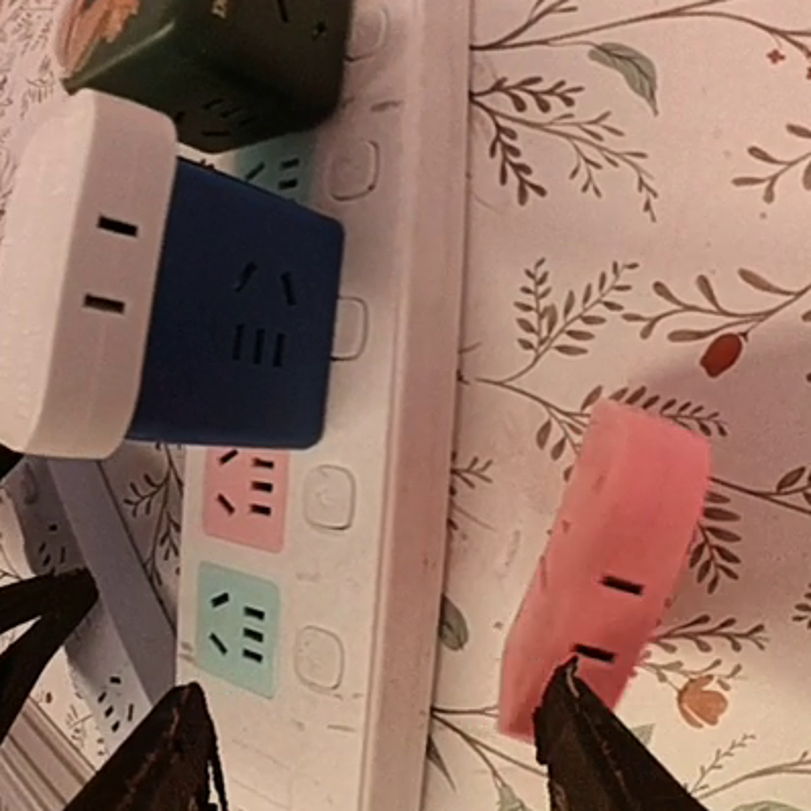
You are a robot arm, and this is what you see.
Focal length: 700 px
Reading the photo right to left like a line of Arabic text, do you come to the blue cube socket before or after the photo's centre?
=> after
Picture a shutter sliding up over the image from the bottom. Which gets covered first: the white power strip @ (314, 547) or the blue cube socket?
=> the white power strip
If this picture were projected onto a translucent screen, which side would the blue cube socket be on for someone watching from behind it: left or right?
=> right
Would a line sliding down from the top of the photo reach the white power strip before the blue cube socket?
=> no
